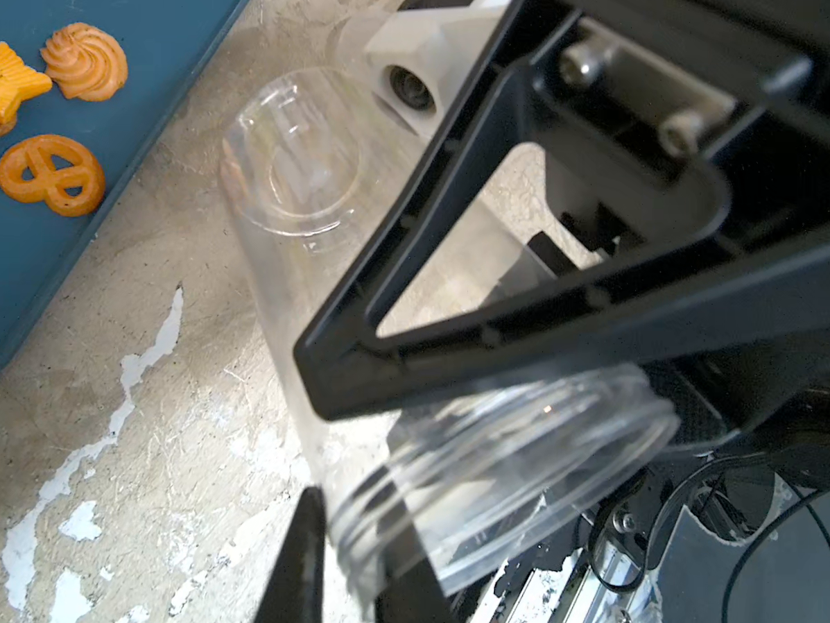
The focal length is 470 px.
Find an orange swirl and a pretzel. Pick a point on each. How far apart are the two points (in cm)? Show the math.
Orange swirl: pixel (82, 55), depth ~ 24.5 cm
Pretzel: pixel (31, 152), depth ~ 23.2 cm
Gap across the image ~ 5.4 cm
Depth gap = 24.5 - 23.2 = 1.3 cm
Straight-line distance = sqrt(gap across the image**2 + depth gap**2) = sqrt(5.4**2 + 1.3**2) = 5.6 cm
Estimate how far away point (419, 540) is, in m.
0.07
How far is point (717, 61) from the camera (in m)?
0.06
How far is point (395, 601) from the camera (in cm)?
6.6
